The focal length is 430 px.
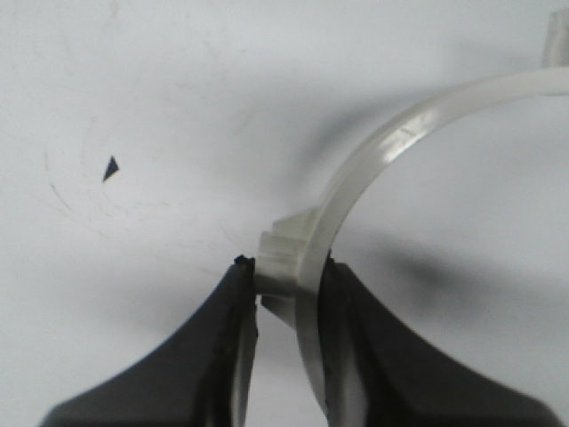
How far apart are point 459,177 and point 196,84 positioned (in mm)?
105

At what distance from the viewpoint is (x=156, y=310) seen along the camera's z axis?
0.571ft

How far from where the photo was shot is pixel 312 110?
16.4cm

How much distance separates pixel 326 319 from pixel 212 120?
0.087 m

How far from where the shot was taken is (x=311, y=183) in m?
0.168

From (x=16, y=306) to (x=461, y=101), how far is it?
177mm

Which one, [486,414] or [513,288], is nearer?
[486,414]

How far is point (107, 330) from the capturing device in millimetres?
175

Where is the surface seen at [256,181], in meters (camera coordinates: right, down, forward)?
(-0.011, -0.005, 0.167)

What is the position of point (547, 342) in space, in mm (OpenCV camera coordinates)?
(105, 60, 177)

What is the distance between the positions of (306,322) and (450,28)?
116 millimetres

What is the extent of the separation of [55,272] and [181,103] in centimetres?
8.3

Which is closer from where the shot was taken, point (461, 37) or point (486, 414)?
point (486, 414)

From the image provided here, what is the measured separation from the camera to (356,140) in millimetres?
165

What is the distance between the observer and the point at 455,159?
0.546 feet

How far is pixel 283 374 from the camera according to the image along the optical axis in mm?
178

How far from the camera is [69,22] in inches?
6.26

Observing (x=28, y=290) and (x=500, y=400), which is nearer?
(x=500, y=400)

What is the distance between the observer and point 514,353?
17.8cm

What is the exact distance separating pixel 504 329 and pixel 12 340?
19.7cm

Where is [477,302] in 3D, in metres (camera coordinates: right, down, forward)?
(0.076, 0.043, 0.174)
